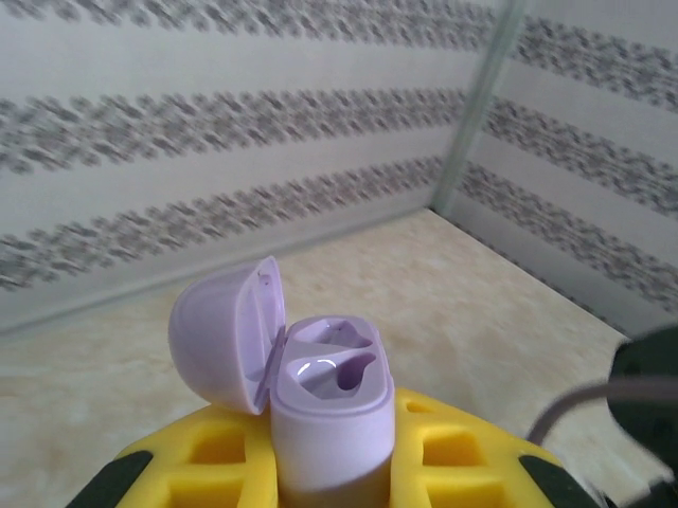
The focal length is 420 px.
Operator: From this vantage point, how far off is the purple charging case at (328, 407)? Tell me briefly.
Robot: Maybe 0.060 meters.
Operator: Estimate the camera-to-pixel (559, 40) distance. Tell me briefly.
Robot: It's roughly 0.671 meters from the lens.
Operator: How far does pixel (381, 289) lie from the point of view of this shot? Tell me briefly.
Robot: The depth is 0.627 meters.
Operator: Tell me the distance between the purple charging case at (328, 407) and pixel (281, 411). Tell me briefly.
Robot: About 0.007 meters apart.
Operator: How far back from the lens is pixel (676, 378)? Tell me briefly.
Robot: The camera is 0.162 meters from pixel (676, 378).
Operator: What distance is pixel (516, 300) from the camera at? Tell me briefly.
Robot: I'd estimate 0.671 meters.
